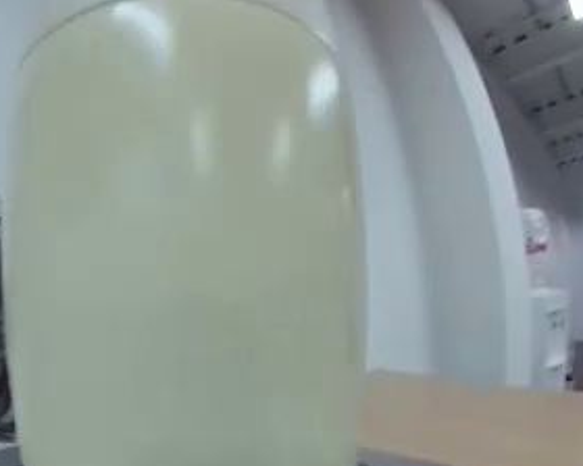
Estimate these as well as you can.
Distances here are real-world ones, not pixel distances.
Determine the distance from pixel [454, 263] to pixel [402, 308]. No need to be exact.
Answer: They're about 12 inches apart.
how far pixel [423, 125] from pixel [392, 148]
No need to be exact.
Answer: Just about 9 inches.
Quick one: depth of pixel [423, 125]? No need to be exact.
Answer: About 51 inches.
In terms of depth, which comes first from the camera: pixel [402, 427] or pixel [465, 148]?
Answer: Pixel [402, 427] is closest.
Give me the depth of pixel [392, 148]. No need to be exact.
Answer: Its depth is about 48 inches.
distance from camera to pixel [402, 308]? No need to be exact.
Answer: Somewhere near 42 inches.
